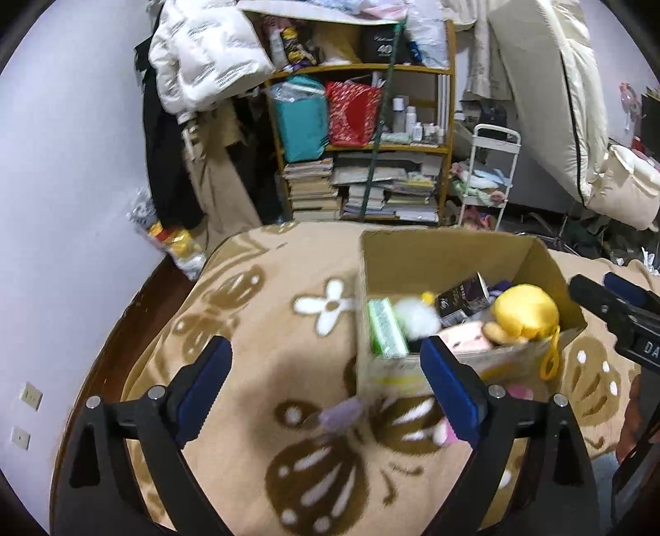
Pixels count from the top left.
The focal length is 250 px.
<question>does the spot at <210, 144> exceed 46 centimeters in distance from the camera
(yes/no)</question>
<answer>yes</answer>
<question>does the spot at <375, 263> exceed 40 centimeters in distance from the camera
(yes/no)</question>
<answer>no</answer>
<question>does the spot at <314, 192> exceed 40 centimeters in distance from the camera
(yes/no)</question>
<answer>yes</answer>
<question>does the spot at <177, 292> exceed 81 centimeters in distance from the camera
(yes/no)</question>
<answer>yes</answer>
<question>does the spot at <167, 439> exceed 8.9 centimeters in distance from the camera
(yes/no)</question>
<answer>no</answer>
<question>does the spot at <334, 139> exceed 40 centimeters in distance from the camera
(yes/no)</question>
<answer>yes</answer>
